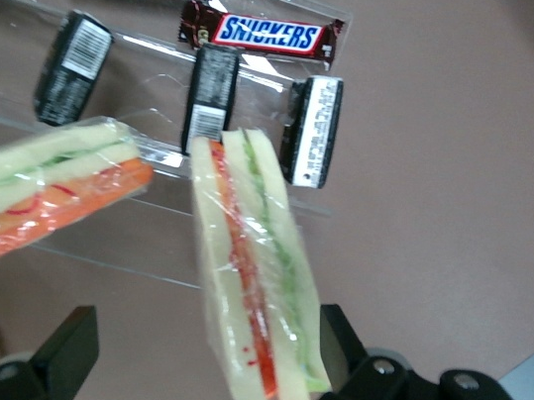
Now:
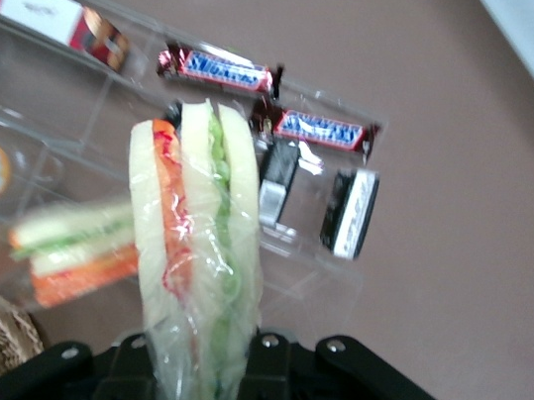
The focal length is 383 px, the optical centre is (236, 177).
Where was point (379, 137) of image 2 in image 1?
[343, 36]
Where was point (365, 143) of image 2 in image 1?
[326, 47]
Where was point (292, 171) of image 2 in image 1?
[231, 87]
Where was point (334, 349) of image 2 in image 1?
on the gripper
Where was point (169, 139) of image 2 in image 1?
moved
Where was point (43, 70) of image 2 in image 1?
out of view
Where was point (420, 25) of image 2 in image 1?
out of view
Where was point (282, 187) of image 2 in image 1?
[221, 109]
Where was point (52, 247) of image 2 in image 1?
out of view
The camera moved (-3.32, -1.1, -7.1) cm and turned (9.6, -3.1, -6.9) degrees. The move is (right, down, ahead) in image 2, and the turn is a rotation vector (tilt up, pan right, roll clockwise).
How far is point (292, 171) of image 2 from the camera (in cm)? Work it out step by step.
Same point in image 1: (231, 87)
Lens distortion: small
Corrected for the turn = (231, 87) rotated by (-9.6, 3.1, 6.9) degrees = (258, 154)
Disparity in x = 258 - 292 = -34 px
Pixels from centre = 258 - 236 = 22 px
Depth = (focal length × move right - pixels from centre × move ahead) / disparity = (383 × (-3.32) - 22 × (-7.1)) / (-34) = (-1271.56 - (-156.2)) / (-34) = -1115.36 / (-34) = 32.8 cm
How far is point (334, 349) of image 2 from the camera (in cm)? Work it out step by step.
Same point in image 1: it moves with the camera, so can't triangulate
Depth by eye ≈ 10.3 cm
